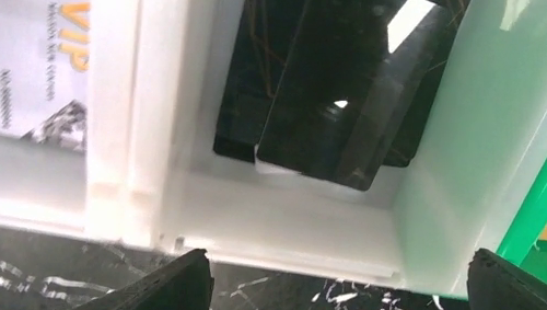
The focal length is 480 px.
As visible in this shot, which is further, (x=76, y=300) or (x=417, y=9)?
(x=76, y=300)

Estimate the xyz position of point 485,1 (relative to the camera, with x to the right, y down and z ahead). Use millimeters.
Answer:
(79, -58, 173)

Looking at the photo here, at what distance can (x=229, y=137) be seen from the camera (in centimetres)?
20.8

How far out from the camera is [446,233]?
0.557 ft

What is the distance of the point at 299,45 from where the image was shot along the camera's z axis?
188 millimetres

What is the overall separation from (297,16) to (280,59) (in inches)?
0.68

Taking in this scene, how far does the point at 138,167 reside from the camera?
5.41 inches

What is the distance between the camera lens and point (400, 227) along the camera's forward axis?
0.213m

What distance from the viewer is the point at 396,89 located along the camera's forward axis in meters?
0.196

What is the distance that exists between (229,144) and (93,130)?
3.20 inches

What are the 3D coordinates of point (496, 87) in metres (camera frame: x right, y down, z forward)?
(0.076, -0.024, 0.156)

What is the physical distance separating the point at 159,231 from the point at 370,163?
3.94 inches

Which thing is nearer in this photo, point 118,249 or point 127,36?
point 127,36

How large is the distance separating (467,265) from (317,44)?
10.0cm

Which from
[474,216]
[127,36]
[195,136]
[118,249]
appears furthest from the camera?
[118,249]

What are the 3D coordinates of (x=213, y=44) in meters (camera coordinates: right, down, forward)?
(-0.022, -0.042, 0.191)

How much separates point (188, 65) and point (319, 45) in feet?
0.217

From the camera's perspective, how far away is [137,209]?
144 millimetres

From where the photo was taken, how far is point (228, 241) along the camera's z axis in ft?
0.633

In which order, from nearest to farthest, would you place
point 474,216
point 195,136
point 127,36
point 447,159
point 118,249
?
point 127,36, point 474,216, point 447,159, point 195,136, point 118,249

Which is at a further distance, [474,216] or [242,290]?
[242,290]

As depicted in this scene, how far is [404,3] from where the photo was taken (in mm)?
180

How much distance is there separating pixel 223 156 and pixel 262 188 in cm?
2.4
